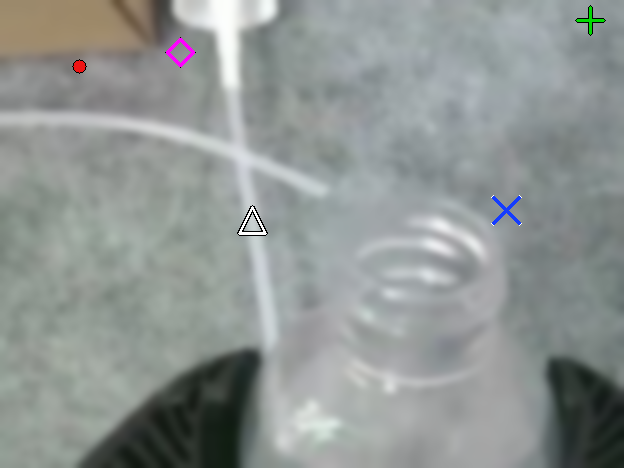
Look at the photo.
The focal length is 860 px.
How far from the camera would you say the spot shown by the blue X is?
Roughly 0.205 m.

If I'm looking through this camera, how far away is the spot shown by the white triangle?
Roughly 0.203 m.

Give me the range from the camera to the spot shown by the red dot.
Roughly 0.222 m.

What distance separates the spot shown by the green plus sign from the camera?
Roughly 0.208 m.

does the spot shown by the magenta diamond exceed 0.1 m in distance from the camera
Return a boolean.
True

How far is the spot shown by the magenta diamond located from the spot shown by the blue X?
Roughly 0.090 m.

